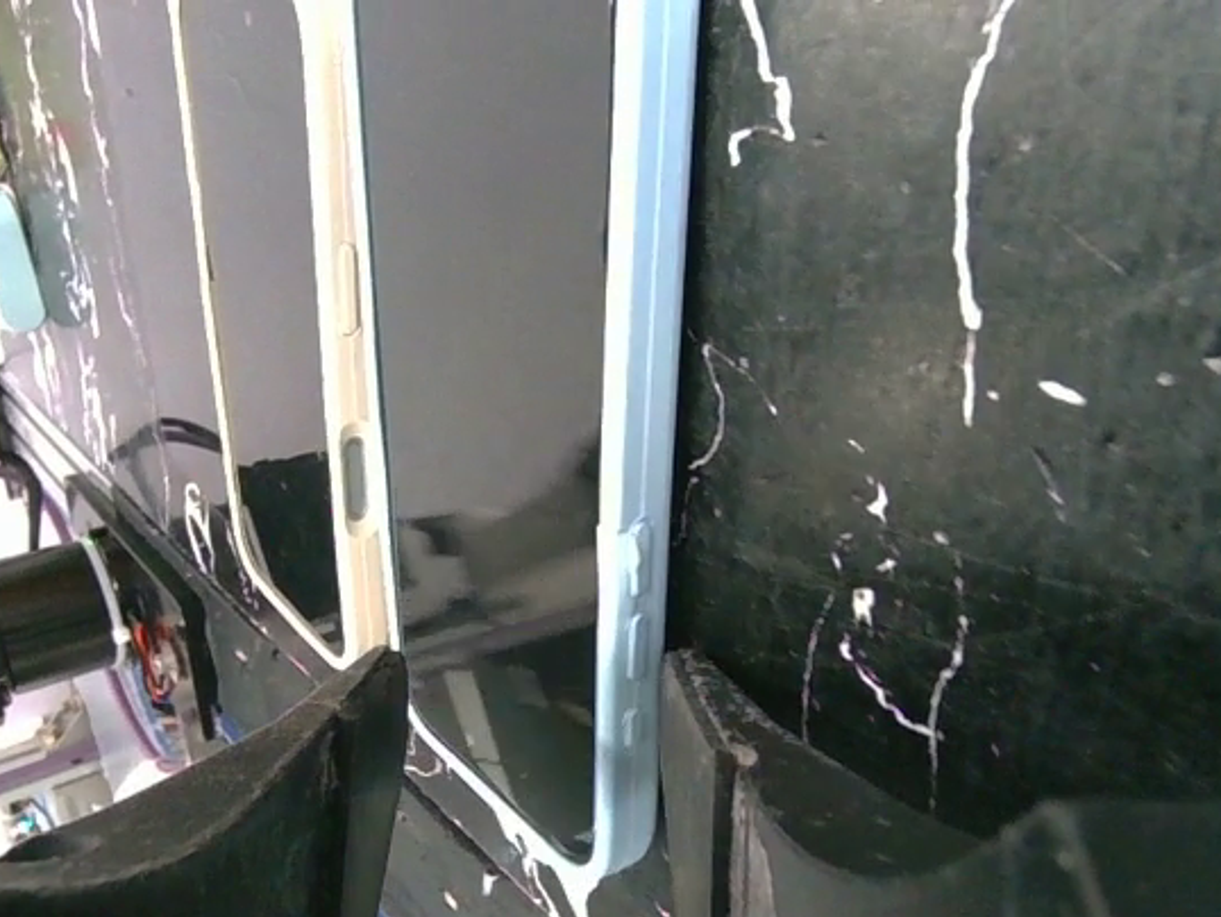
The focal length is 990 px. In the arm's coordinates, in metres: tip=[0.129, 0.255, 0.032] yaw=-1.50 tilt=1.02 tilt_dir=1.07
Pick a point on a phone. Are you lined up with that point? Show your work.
Phone: at (520, 96)
Spot straight below the gripper: (591, 648)
Error right in the picture ~ -0.014 m
Error up in the picture ~ 0.080 m
Picture right, in the arm's axes = (cos(yaw), sin(yaw)) = (cos(-1.50), sin(-1.50)) = (0.071, -0.997)
Picture up, in the arm's axes = (-sin(yaw), cos(yaw)) = (0.997, 0.071)
Move = error right * picture right + error up * picture up = -0.014 * (0.071, -0.997) + 0.080 * (0.997, 0.071) = (0.079, 0.020) m
Target = tip + move = (0.129, 0.255) + (0.079, 0.020) = (0.208, 0.275) m
Distance to move = sqrt(0.079**2 + 0.020**2) = 0.081 m
Lined up (within 0.02 m)? 0.081 >= 0.02, so no
